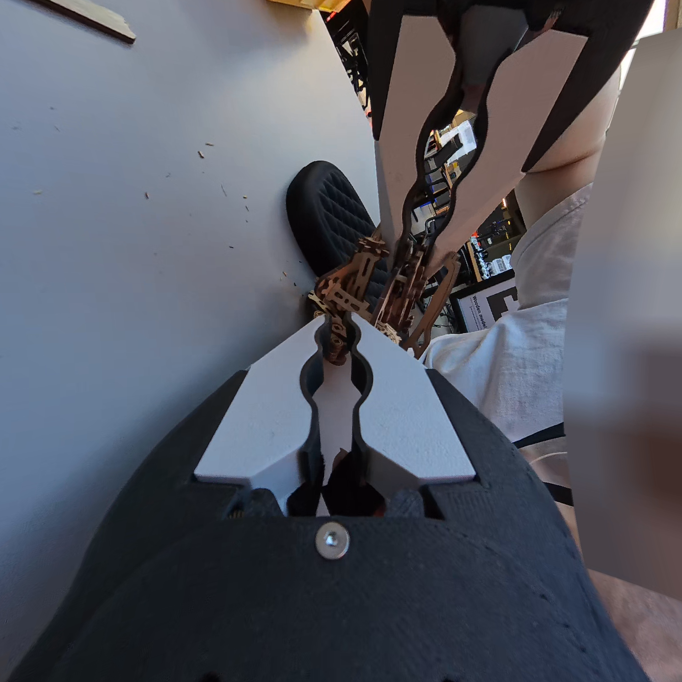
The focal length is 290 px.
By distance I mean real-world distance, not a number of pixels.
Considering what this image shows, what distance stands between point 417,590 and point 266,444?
43mm

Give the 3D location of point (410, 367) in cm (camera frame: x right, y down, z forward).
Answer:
(2.3, 0.9, 9.6)

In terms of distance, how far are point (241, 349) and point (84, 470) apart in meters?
0.068

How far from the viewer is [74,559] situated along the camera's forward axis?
7.1 cm

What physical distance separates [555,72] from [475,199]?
4.5cm

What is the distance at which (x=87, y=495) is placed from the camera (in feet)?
0.248

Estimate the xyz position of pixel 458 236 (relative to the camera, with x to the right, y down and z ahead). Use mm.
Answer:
(57, -51, 140)

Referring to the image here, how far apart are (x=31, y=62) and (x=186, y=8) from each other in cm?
12.4

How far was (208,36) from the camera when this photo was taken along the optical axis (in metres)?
0.175

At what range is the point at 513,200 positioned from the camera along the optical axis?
14.818 ft

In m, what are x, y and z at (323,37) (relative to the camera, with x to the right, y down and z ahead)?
(-0.025, -0.417, 0.393)

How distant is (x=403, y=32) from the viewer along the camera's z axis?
0.112m

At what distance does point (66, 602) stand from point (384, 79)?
181mm

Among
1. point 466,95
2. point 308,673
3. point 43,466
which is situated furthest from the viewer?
point 466,95

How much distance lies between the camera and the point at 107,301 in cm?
9.2

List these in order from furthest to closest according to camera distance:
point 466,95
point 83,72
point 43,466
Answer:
1. point 466,95
2. point 83,72
3. point 43,466

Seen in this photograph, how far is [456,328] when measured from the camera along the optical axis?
91.8 cm

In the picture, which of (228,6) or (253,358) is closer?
(253,358)

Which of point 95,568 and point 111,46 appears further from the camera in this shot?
point 111,46

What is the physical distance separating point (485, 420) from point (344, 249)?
0.551 ft

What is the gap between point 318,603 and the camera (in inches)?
1.70

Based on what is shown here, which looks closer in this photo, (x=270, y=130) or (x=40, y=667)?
(x=40, y=667)

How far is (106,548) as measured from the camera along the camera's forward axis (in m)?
0.053
